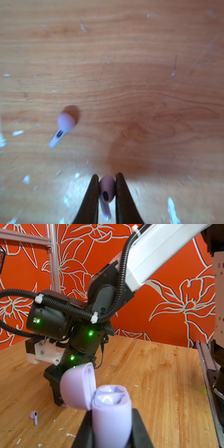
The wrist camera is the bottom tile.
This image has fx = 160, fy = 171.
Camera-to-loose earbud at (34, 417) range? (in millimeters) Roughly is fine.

Approximately 341 mm.

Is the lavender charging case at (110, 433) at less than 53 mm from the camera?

No.

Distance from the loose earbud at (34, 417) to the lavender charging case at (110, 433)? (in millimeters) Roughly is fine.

Approximately 338 mm.

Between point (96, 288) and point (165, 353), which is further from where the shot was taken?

Point (165, 353).

